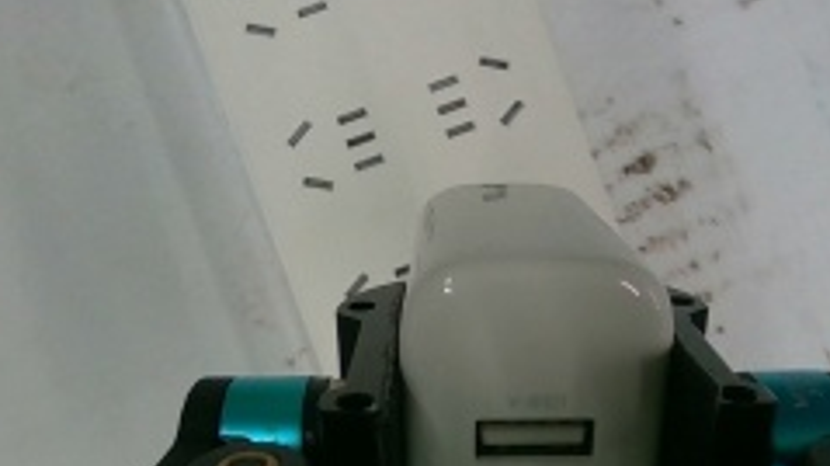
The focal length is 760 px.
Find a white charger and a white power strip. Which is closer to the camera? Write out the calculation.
White charger: pixel (540, 436), depth ≈ 9.3 cm
White power strip: pixel (401, 88), depth ≈ 19.4 cm
Depths: 9.3 < 19.4
Closer: white charger
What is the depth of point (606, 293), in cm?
8.9
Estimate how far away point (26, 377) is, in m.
0.220
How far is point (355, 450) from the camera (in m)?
0.081
